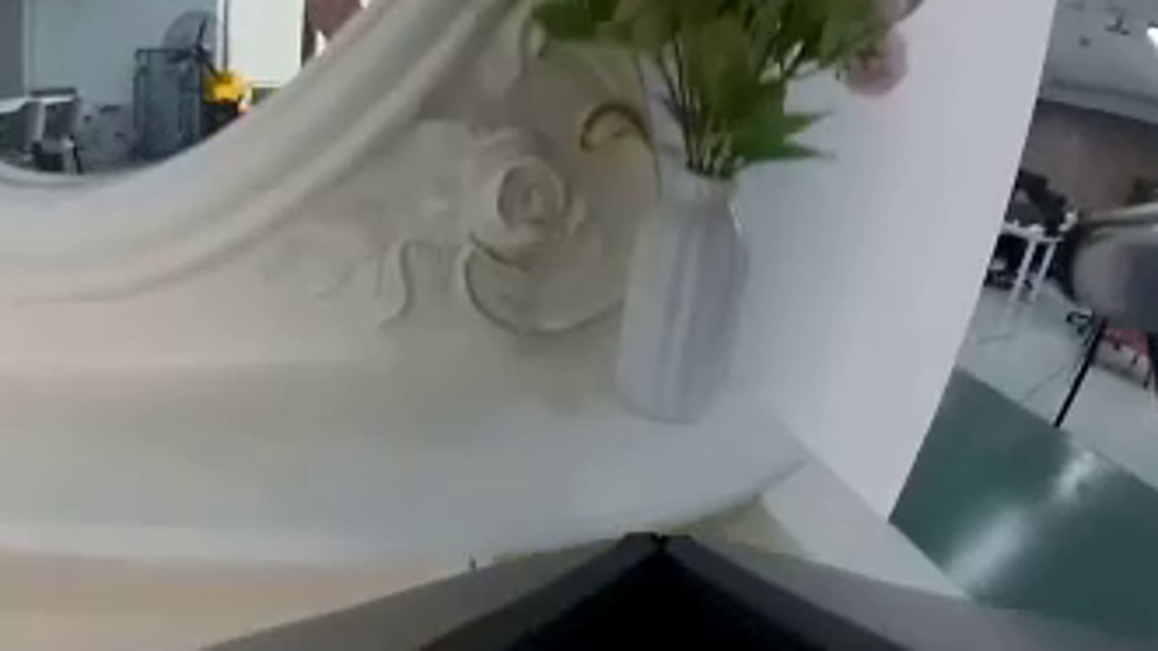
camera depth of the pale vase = 10 in.
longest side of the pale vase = 5 in.
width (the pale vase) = 2 in.
